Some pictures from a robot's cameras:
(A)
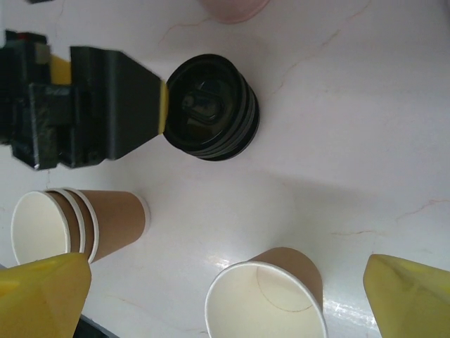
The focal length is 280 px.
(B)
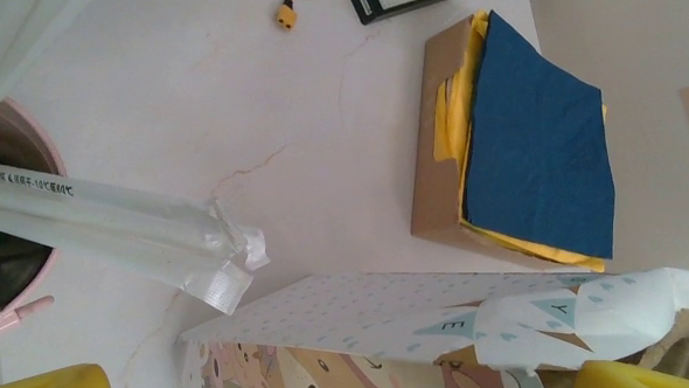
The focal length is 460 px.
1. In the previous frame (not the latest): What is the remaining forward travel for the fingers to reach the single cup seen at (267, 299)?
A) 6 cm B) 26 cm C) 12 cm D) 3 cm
C
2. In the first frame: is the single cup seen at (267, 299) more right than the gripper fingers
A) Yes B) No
A
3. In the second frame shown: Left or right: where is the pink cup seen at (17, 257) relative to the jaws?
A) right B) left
B
